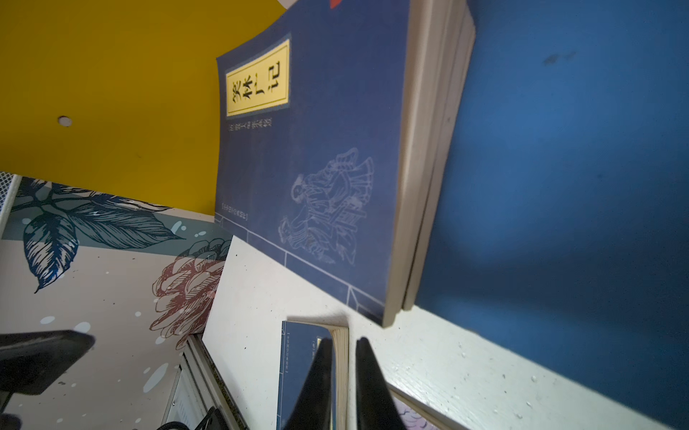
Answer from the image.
How far are you from the top book located at x=341, y=88? Measure from the fingertips. (Unit: cm)
Answer:
The top book located at x=341, y=88 is 10.0 centimeters away.
How far ahead along the tool axis is the navy book located at x=302, y=335 from the TCP? (Unit: cm)
Answer:
16.7 centimeters ahead.
Is the navy book located at x=302, y=335 on the gripper's right or left side?
Answer:
Left, judging by the image.
